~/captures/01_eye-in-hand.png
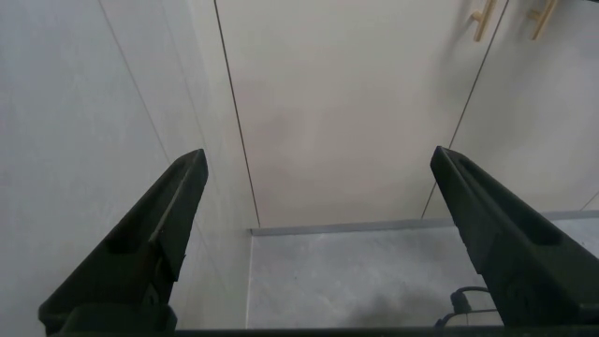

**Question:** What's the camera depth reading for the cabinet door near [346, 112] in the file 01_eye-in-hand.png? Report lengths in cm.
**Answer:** 53.3 cm

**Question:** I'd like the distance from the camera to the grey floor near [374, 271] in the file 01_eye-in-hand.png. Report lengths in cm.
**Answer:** 76.1 cm

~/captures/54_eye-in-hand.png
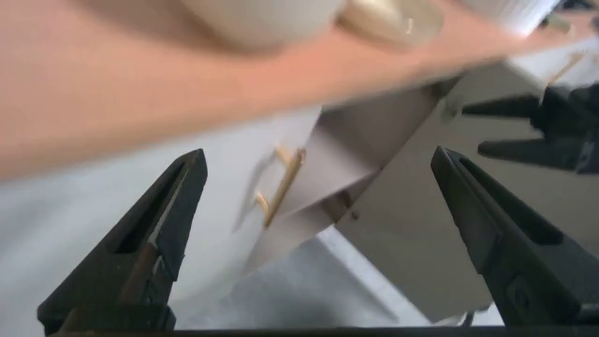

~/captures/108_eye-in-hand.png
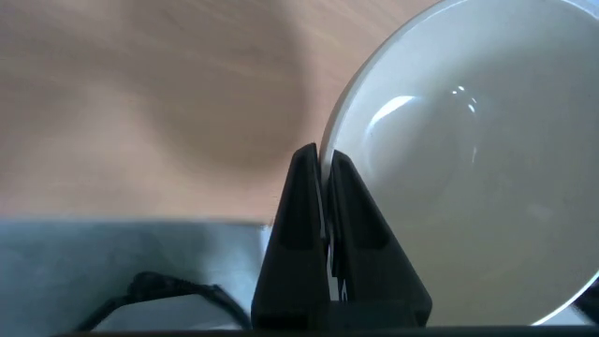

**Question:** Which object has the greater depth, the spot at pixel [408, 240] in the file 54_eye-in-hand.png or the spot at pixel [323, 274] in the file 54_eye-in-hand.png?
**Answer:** the spot at pixel [323, 274] in the file 54_eye-in-hand.png

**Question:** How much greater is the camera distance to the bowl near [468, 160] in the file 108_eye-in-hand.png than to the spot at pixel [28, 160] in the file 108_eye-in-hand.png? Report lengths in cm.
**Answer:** 3.9 cm

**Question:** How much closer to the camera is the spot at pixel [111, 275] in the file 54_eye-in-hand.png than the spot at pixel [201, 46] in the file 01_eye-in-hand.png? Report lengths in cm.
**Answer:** 37.0 cm

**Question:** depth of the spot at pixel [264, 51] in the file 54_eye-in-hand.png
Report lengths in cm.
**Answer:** 22.7 cm

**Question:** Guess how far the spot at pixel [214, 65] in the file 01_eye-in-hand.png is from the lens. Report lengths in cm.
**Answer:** 46.1 cm

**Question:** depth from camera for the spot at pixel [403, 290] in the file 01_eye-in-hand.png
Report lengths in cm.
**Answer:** 73.1 cm

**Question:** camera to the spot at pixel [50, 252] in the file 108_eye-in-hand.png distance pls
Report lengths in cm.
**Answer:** 72.2 cm

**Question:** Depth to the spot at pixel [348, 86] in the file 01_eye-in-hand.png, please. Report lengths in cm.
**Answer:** 49.8 cm

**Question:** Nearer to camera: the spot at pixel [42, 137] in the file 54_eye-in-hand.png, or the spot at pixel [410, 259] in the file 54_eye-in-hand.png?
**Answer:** the spot at pixel [42, 137] in the file 54_eye-in-hand.png

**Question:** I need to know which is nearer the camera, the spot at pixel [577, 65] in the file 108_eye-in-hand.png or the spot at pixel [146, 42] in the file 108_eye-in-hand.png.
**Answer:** the spot at pixel [577, 65] in the file 108_eye-in-hand.png

